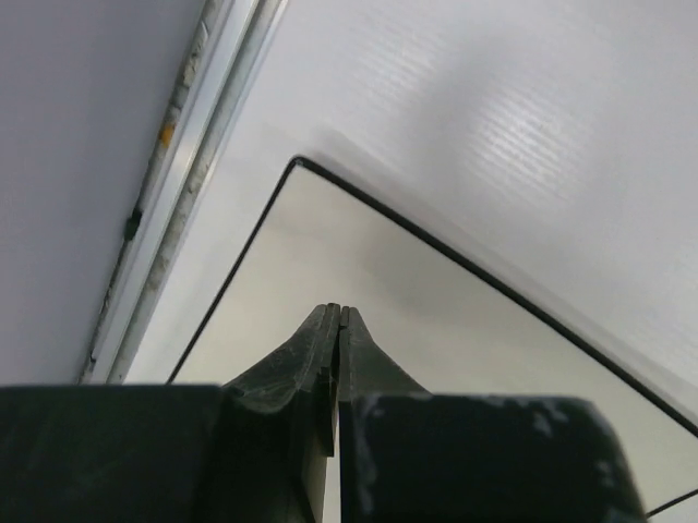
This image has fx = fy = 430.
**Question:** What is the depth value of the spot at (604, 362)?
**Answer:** 19.3 centimeters

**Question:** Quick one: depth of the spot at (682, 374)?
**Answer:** 18.9 centimeters

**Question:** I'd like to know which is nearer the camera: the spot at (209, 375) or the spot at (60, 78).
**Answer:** The spot at (60, 78)

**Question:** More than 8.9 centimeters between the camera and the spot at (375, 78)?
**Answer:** Yes

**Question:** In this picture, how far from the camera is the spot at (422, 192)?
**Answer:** 18.9 centimeters

